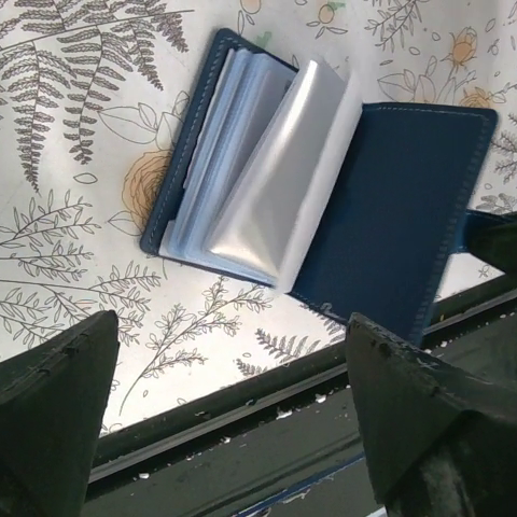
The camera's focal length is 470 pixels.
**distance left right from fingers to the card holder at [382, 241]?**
0.066 meters to the right

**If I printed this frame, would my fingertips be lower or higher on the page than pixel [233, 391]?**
higher

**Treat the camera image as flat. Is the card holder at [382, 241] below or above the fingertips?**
above

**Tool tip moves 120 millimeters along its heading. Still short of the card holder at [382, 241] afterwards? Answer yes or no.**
no

